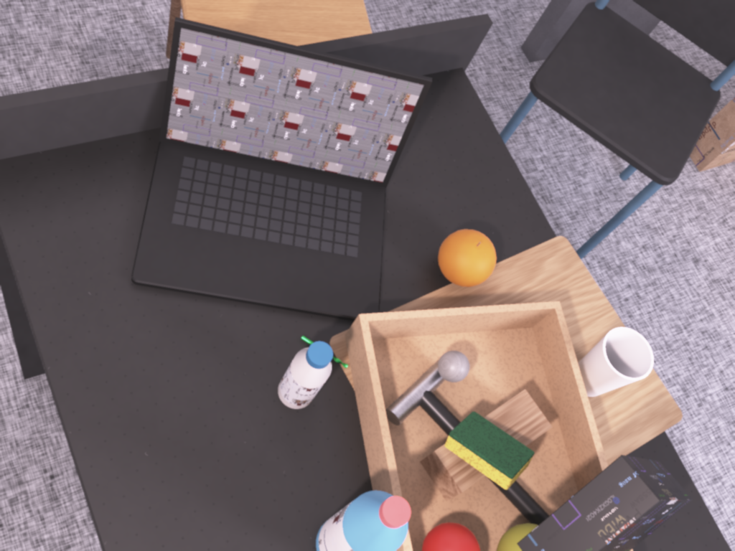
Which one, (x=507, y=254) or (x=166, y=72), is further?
(x=507, y=254)

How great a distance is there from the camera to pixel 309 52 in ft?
3.528

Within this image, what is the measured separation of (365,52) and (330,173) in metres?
0.195

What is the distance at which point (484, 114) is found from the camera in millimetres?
1402

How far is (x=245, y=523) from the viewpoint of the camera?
1010 millimetres

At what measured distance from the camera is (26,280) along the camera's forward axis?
1.064 meters

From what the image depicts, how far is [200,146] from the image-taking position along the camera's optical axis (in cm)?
120.0

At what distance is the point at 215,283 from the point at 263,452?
23.4 centimetres

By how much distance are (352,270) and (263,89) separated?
0.911 ft

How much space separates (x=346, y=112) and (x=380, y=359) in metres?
0.344

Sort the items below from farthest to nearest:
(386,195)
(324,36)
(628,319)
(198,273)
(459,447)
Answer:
(628,319) → (324,36) → (386,195) → (198,273) → (459,447)

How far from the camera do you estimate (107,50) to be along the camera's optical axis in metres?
2.319

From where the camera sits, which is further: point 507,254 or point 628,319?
point 628,319

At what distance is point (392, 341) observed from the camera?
3.825ft

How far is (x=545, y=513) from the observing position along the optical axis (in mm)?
1093

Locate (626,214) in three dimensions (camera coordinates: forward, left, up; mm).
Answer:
(2208, -686, 162)

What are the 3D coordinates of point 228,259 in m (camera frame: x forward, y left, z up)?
(1.141, 0.190, 0.022)
